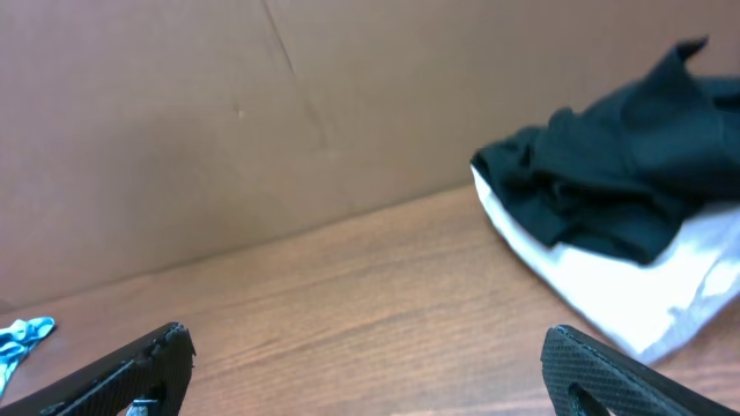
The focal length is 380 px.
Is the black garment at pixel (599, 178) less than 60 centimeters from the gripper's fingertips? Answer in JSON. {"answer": true}
